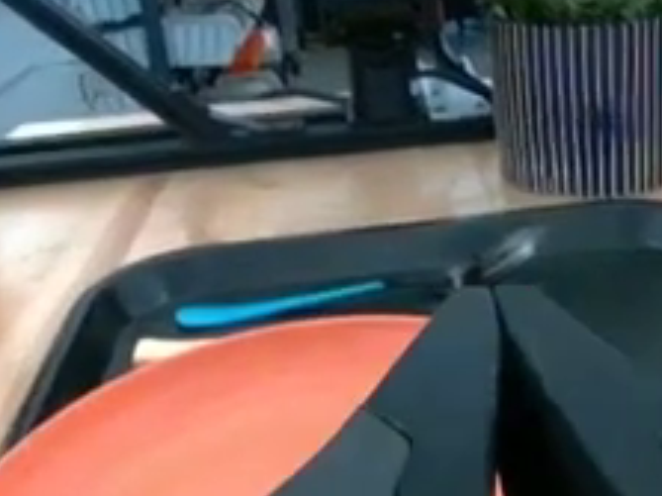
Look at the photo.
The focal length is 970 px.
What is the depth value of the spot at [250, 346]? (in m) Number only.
0.415
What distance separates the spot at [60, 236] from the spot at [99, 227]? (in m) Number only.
0.026
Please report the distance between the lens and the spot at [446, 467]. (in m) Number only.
0.066
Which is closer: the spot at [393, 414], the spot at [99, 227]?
spot at [393, 414]
